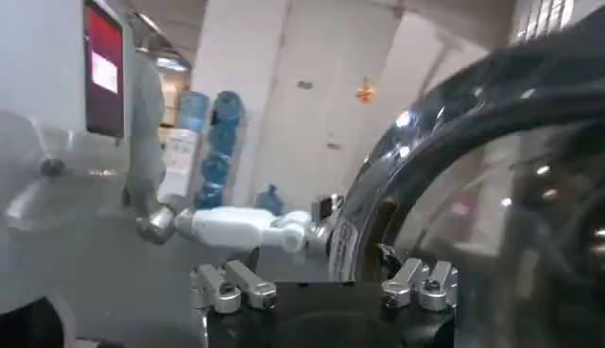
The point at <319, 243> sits 26.9in from the camera.
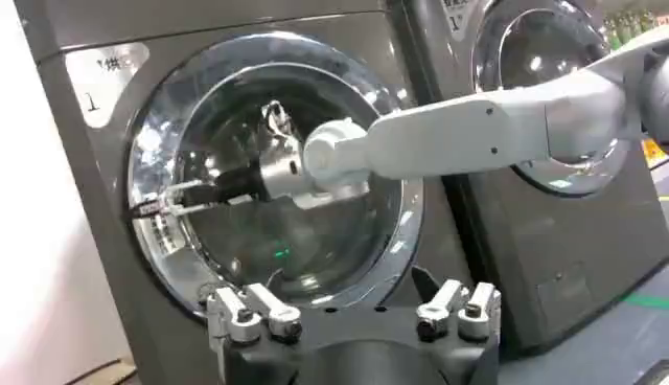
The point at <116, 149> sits 22.0in from the camera.
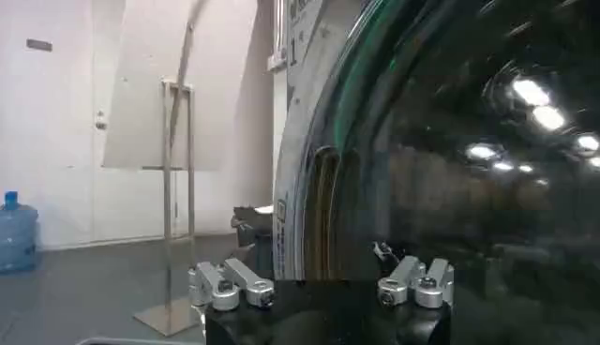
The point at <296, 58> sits 15.0in from the camera.
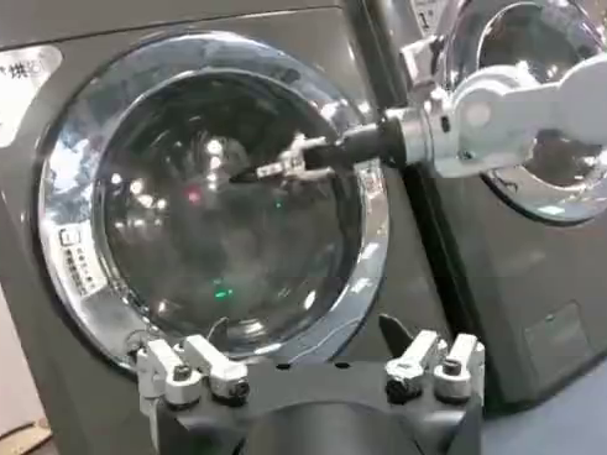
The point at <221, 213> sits 26.3in from the camera.
